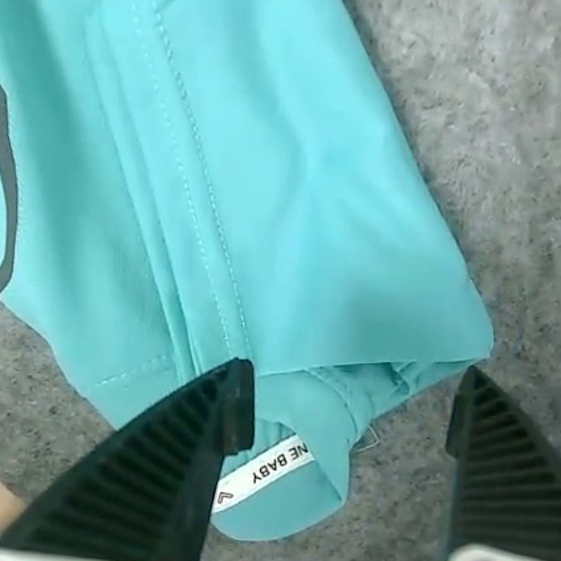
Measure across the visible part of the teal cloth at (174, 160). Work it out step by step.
True size ≈ 13.2 cm
Endpoints: (15, 312), (342, 3)
Apparent size = sqrt((342 - 15)^2 + (312 - 3)^2) = 450 px
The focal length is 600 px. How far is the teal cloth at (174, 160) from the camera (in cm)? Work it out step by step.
Distance from the camera = focal length * true size / apparent size = 600 * 13.2 / 450 = 17.6 cm
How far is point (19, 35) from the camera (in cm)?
16.4
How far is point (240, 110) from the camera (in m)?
0.176
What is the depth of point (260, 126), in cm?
17.8
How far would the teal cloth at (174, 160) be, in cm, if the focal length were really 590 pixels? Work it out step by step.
Distance from the camera = focal length * true size / apparent size = 590 * 13.2 / 450 = 17.3 cm
